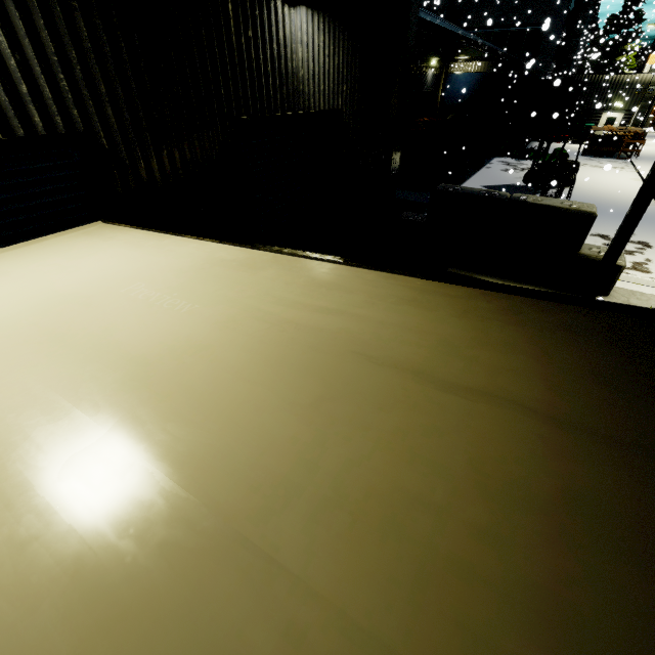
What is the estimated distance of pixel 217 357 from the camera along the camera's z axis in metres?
1.37

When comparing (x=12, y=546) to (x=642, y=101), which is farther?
(x=642, y=101)

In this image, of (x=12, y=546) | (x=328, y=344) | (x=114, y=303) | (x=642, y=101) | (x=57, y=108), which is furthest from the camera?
(x=642, y=101)

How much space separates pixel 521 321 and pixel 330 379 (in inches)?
34.8

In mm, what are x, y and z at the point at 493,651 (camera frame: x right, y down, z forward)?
(297, 579, 585)

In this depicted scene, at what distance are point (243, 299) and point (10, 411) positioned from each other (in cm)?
102

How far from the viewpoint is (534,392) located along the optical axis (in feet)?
3.54

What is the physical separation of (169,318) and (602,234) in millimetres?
14954

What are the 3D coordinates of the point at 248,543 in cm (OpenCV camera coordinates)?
(-18, 50, 76)

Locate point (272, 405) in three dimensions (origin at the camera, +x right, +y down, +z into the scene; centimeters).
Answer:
(-19, 27, 112)

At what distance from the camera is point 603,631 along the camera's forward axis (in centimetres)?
60

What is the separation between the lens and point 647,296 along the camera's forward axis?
27.8 ft

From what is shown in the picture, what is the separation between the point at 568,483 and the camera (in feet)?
2.70

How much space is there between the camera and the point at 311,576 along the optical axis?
70 centimetres

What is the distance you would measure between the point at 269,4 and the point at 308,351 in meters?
5.58

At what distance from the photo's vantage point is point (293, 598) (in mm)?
670

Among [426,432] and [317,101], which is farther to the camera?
[317,101]

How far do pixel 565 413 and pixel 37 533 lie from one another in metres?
1.48

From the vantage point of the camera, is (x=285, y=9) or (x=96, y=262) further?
(x=285, y=9)

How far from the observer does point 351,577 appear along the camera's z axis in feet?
2.27

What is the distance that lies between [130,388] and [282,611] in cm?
95

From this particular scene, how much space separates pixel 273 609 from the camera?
0.66m

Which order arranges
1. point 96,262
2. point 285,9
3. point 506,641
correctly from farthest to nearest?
point 285,9 → point 96,262 → point 506,641
